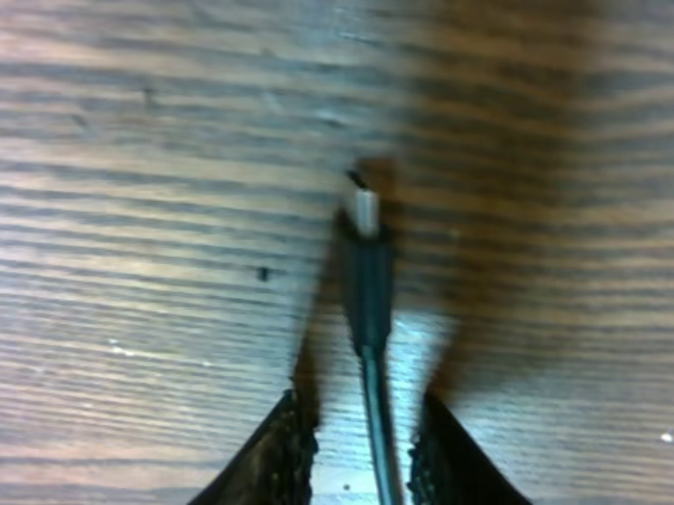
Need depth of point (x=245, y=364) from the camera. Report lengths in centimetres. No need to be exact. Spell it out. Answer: Ten centimetres.
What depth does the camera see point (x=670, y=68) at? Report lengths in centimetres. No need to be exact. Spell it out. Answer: Six centimetres.
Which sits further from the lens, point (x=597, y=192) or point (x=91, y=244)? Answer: Point (x=91, y=244).
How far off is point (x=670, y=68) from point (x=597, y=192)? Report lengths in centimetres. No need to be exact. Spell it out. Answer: Two centimetres.
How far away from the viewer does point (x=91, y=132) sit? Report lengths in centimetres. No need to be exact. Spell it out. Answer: Eight centimetres.
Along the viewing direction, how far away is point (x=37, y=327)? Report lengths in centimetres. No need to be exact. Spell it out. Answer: Ten centimetres.
